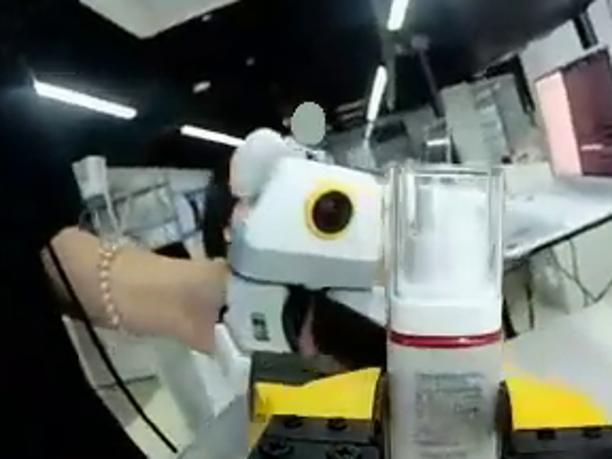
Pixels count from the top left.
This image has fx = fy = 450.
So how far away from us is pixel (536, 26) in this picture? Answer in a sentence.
Along the camera's viewing axis, pixel (536, 26) is 591 mm out.
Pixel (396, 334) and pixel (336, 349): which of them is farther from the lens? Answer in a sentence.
Depth comparison of pixel (396, 334) and pixel (336, 349): the farther is pixel (336, 349).
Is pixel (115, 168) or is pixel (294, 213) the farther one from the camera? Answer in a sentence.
Of pixel (115, 168) and pixel (294, 213), the camera is farther from pixel (115, 168).
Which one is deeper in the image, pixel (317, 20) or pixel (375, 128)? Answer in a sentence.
Comparing pixel (317, 20) and pixel (375, 128), the more distant object is pixel (375, 128).
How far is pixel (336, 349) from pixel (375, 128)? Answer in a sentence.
distance from pixel (336, 349) to pixel (375, 128) is roughly 5523 mm
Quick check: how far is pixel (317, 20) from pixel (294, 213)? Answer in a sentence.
Measured point to point, pixel (317, 20) and pixel (294, 213) are 4287 mm apart.
